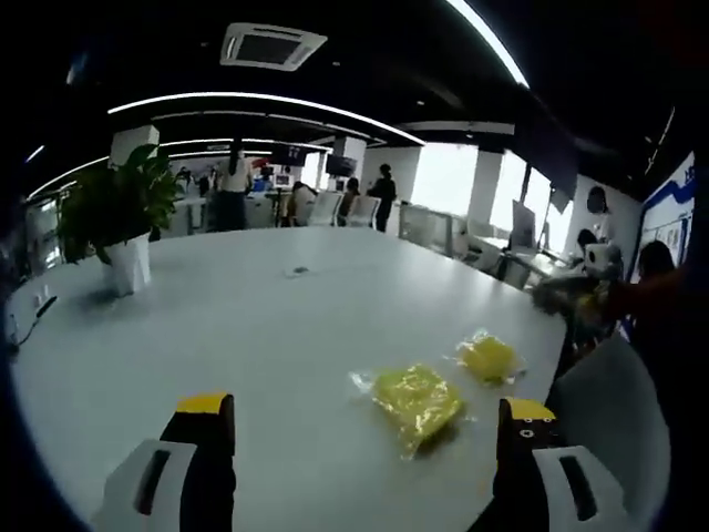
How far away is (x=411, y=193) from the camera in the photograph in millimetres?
5324

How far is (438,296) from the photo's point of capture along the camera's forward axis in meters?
0.572

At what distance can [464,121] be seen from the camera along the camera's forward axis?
316.8 cm

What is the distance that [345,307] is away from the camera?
0.448 m

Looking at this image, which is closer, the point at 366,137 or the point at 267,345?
the point at 267,345

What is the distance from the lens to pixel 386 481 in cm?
16.0

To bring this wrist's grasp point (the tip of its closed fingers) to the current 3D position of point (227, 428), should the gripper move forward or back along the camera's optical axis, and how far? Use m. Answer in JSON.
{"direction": "back", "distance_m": 0.051}

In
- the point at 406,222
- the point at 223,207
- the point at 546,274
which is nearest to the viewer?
the point at 546,274

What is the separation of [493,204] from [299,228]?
4.378 meters

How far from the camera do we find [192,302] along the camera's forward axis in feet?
1.165

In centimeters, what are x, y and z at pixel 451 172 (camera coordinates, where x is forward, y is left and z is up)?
(453.2, -189.0, 258.8)

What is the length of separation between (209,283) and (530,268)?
1039mm

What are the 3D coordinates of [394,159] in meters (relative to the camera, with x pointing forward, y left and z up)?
(5.456, -0.741, 3.391)

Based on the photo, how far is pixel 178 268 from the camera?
1.523 ft

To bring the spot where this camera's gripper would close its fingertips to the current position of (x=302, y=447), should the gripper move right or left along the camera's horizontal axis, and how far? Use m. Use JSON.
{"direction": "left", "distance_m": 0.059}

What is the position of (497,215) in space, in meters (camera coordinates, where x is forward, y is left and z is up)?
(3.985, -2.613, 1.450)

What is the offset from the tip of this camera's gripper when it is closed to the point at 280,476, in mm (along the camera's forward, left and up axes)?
(23, 73, -115)

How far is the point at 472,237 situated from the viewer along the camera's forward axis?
7.303ft

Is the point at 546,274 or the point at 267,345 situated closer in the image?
the point at 267,345

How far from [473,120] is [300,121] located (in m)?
3.697

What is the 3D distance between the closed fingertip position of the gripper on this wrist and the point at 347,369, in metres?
0.184

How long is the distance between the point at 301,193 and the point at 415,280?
248.9 cm

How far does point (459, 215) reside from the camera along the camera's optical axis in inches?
180.26

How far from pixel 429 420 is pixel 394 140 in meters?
6.455

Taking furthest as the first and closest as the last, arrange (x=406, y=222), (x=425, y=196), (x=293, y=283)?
(x=425, y=196) → (x=406, y=222) → (x=293, y=283)

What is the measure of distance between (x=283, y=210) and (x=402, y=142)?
3.984m

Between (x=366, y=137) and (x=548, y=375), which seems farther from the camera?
(x=366, y=137)
